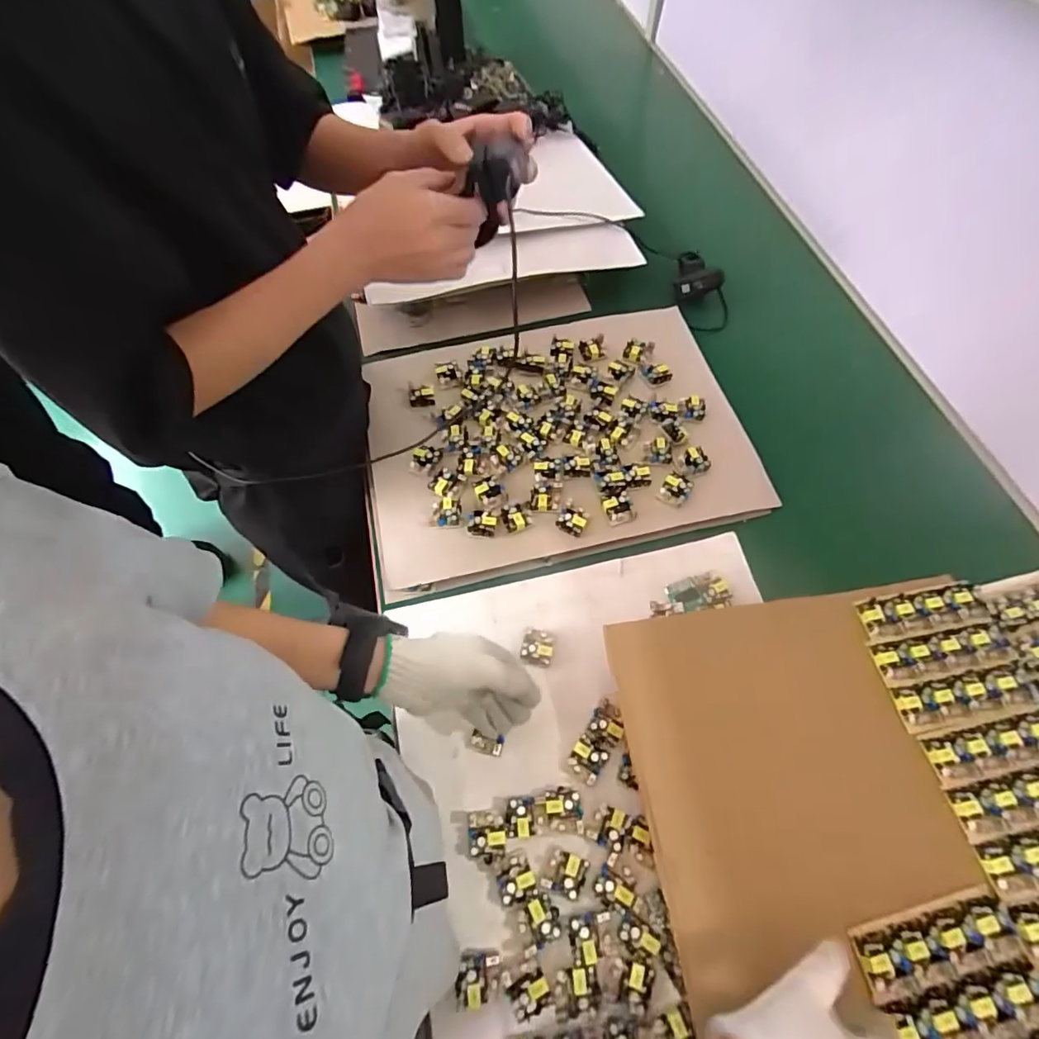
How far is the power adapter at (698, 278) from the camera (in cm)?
83.5
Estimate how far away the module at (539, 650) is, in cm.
57.5
